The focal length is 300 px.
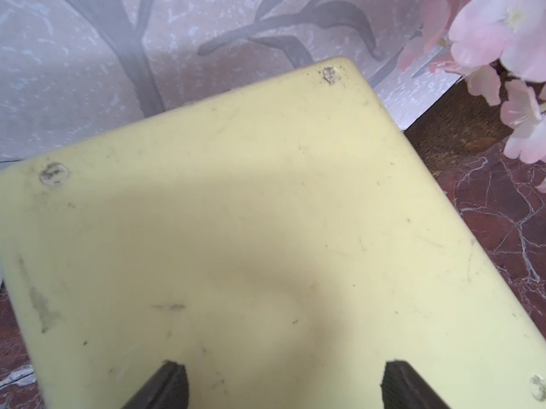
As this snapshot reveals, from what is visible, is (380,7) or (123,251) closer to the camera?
(123,251)

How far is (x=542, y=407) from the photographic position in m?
0.119

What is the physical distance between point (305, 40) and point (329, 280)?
0.272m

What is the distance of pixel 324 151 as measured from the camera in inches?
5.63

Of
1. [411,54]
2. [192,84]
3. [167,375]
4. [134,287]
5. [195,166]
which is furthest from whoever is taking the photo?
[192,84]

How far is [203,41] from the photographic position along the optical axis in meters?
0.291

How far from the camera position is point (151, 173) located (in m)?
0.125

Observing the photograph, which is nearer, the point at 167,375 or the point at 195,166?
the point at 167,375

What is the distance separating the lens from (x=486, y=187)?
18.10 inches

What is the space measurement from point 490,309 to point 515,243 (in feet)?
1.301

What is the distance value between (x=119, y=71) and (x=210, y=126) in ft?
0.726

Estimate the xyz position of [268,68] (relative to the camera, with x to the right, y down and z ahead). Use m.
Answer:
(-0.004, -0.142, 0.335)

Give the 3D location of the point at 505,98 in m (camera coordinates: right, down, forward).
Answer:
(0.118, -0.050, 0.147)

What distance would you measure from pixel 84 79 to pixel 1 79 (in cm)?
6.6

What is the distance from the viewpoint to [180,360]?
0.101 m

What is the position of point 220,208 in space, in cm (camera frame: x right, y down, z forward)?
(-2.1, 0.2, 12.4)

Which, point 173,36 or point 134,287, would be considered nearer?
point 134,287

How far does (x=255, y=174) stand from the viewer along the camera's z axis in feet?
0.435

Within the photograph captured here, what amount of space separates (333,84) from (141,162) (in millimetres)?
104

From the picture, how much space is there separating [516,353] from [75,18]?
0.358m

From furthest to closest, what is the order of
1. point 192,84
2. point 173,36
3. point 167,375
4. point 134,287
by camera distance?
point 192,84 → point 173,36 → point 134,287 → point 167,375

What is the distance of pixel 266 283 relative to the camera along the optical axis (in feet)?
0.378

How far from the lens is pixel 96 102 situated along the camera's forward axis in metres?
0.327
